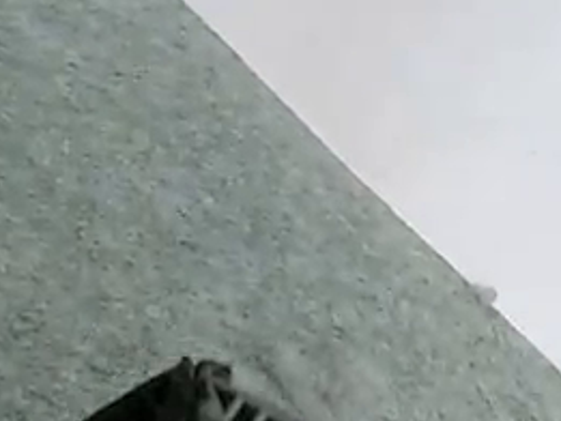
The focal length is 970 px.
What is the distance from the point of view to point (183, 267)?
344 mm

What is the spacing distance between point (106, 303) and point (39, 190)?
0.049m

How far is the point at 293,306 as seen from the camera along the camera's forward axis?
14.49 inches

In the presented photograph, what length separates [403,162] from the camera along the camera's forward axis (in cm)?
47.6

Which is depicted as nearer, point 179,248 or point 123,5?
point 179,248

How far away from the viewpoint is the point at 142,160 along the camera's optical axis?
0.375 meters

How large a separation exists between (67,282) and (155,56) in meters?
0.163

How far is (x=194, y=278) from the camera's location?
0.343 metres

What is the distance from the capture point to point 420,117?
1.530 feet

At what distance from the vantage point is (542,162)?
45.1 cm

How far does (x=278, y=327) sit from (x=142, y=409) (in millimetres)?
237

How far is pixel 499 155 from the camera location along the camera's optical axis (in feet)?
1.500

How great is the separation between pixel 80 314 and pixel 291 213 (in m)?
0.140

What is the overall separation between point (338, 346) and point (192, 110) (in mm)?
126

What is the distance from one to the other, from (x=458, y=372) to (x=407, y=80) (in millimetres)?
142

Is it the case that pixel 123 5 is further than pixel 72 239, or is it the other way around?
pixel 123 5

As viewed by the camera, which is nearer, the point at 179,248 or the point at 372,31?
the point at 179,248

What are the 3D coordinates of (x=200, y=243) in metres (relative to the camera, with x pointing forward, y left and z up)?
(0.361, 0.030, -0.012)

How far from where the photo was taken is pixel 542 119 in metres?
0.446

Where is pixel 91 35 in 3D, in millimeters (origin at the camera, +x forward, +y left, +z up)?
(415, 81, 75)

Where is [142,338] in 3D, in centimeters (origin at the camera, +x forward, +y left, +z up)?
(30.5, 4.4, -4.1)
